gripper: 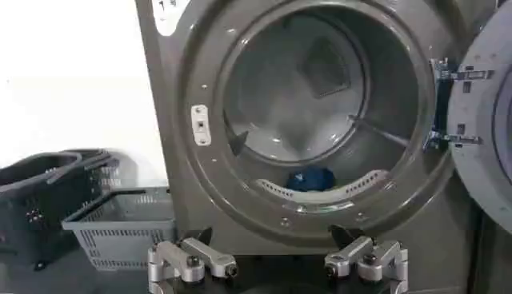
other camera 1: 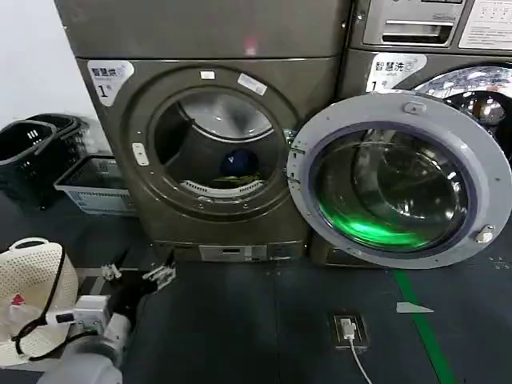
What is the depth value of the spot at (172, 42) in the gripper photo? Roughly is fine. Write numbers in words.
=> three centimetres
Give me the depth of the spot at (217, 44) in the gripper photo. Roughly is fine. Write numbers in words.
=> three centimetres
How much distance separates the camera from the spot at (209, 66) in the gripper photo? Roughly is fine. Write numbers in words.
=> three centimetres
